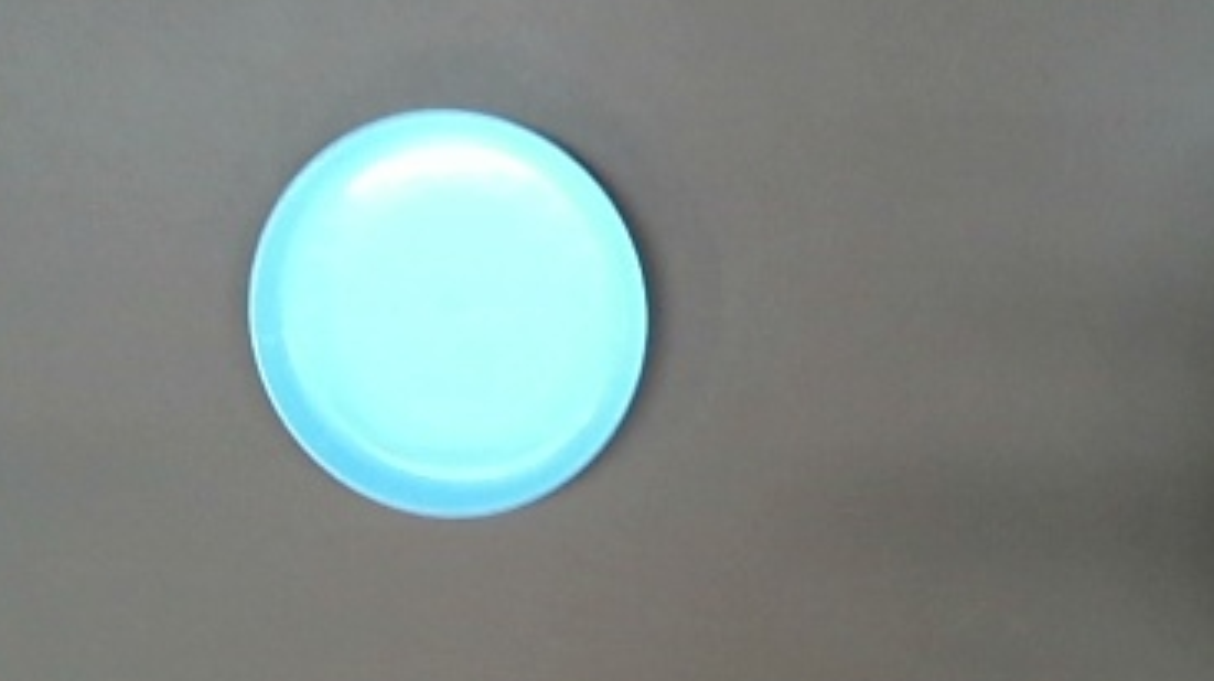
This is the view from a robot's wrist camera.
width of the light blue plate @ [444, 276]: 18.6 centimetres
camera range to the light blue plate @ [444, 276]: 59.8 centimetres
